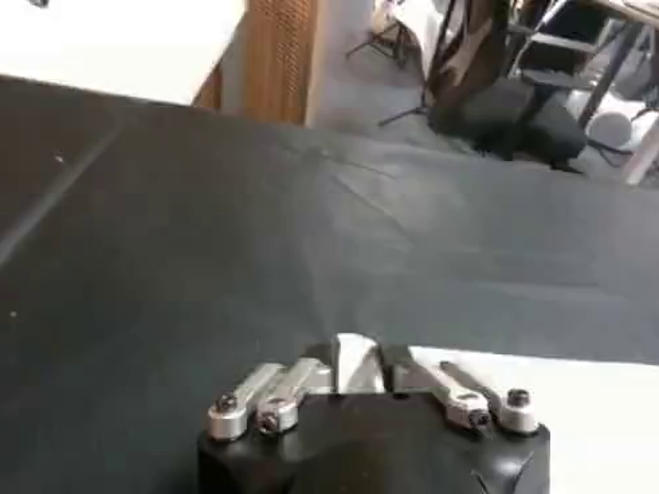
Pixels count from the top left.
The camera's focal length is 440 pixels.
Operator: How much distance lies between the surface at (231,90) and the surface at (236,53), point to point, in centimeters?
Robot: Roughly 8.2cm.
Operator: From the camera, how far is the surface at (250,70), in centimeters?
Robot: I'd estimate 95.4cm.
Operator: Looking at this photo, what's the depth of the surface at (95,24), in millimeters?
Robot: Depth: 485mm.
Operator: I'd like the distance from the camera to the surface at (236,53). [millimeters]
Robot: About 964mm from the camera.
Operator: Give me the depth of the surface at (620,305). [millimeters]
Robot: 274mm from the camera.
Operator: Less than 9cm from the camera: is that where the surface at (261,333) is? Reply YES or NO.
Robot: NO
